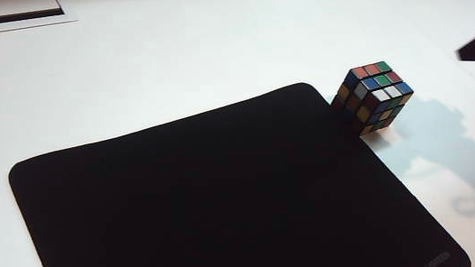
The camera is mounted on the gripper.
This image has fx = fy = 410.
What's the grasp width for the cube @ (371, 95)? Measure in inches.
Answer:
3.0 inches
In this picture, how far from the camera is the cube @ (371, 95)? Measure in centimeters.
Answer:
45.9 centimeters
